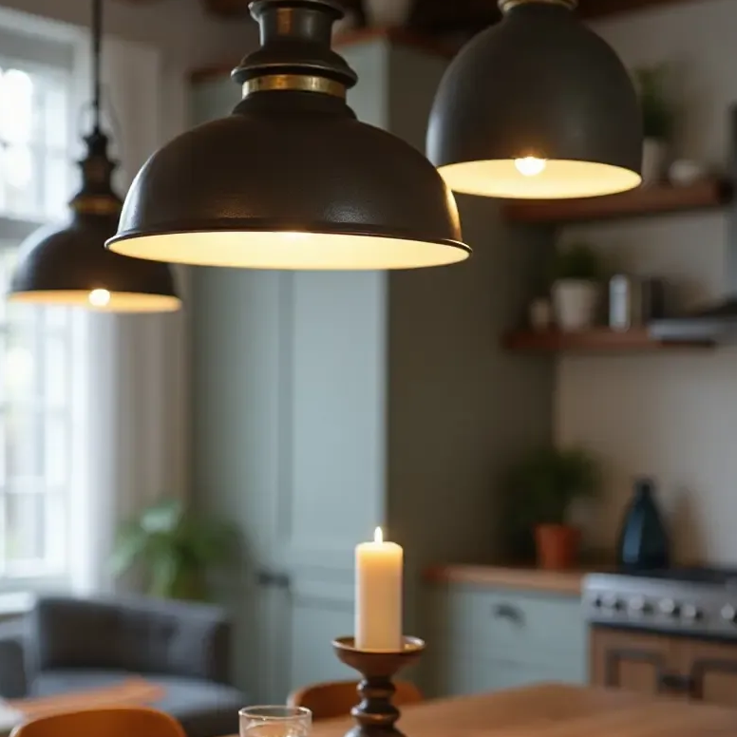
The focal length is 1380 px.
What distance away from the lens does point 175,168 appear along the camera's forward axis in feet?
5.09

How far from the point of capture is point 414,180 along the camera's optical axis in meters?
1.57

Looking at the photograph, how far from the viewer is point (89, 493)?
483 cm

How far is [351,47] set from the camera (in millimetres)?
4658

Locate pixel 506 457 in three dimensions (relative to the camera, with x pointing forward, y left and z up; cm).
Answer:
(499, -50, -32)

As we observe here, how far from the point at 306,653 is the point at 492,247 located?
5.18ft

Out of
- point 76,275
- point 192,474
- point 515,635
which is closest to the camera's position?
point 76,275

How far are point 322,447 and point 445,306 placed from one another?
2.12 feet

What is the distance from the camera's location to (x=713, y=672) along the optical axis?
12.7 feet

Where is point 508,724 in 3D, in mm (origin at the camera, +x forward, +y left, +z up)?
(2454, -252, -640)

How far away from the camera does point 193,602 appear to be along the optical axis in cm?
483

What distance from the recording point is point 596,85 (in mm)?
1988

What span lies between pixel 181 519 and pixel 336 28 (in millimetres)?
1819

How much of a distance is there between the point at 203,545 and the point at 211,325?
0.89m

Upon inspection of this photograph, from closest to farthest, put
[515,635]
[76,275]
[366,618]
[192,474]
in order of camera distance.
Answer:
[366,618] < [76,275] < [515,635] < [192,474]

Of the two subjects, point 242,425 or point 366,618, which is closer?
point 366,618

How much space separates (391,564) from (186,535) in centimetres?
289

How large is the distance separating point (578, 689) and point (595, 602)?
138cm

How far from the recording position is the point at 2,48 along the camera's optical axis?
4801mm

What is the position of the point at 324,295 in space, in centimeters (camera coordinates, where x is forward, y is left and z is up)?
(475, 15, 25)

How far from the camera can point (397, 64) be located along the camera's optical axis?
15.2 feet

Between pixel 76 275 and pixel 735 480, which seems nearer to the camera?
pixel 76 275
